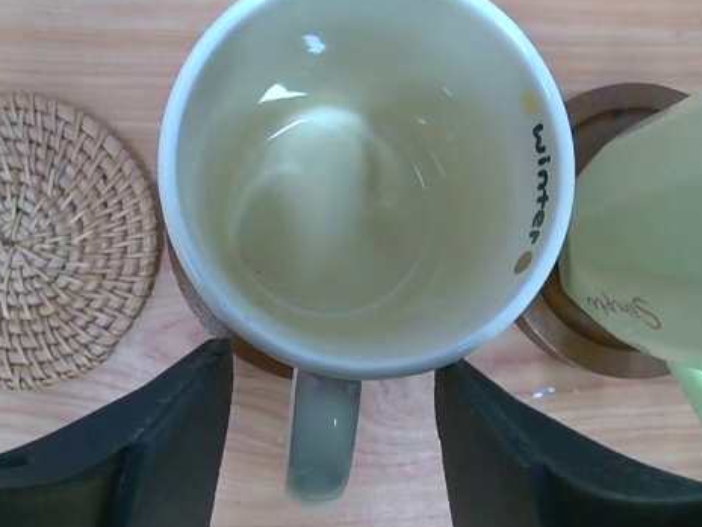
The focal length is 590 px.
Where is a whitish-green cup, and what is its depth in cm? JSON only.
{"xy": [363, 162], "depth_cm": 19.5}
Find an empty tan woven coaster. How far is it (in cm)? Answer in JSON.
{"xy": [8, 256], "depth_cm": 19.9}
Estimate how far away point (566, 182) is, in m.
0.116
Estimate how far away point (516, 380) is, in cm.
22.4
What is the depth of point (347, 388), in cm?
12.5
